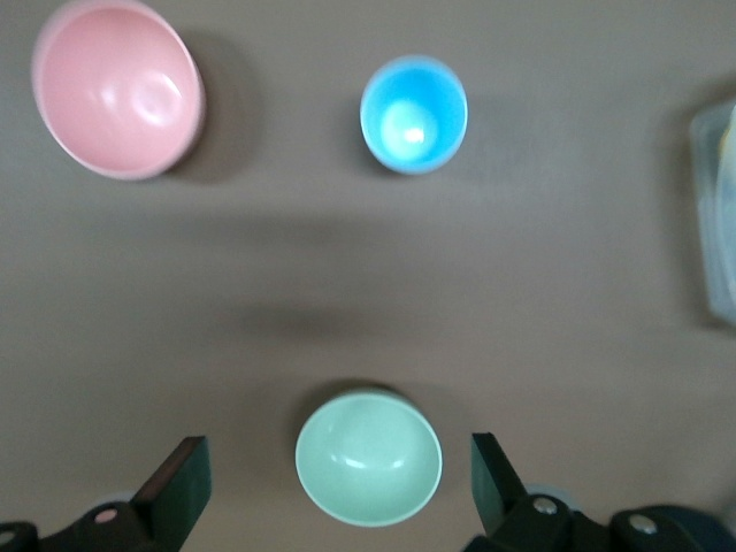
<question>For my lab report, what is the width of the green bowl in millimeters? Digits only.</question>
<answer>134</answer>
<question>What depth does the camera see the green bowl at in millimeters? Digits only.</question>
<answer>450</answer>
